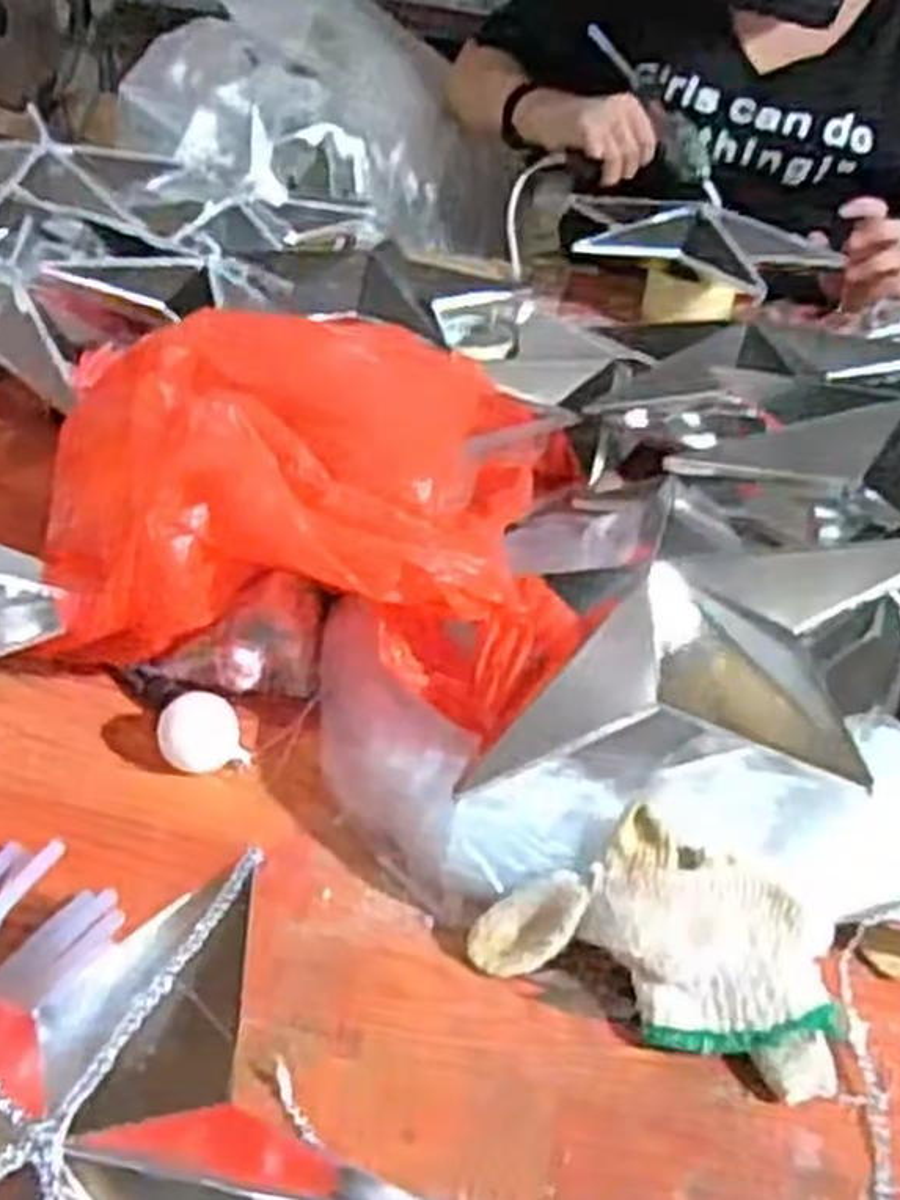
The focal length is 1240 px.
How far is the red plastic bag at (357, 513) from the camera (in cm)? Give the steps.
Edges: (53, 474), (575, 474)
Physical size ≈ 29.3 cm
Size in pixels = 575 - 53 = 522 px
Distance = focal length × physical size / size in pixels = 1240 × 29.3 / 522 = 69.6 cm
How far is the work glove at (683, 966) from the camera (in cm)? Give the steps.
Edges: (468, 933), (837, 1094)
Physical size ≈ 16.4 cm
Size in pixels = √((837 - 468)² + (1094 - 933)²) = 403 px
Distance = focal length × physical size / size in pixels = 1240 × 16.4 / 403 = 50.5 cm
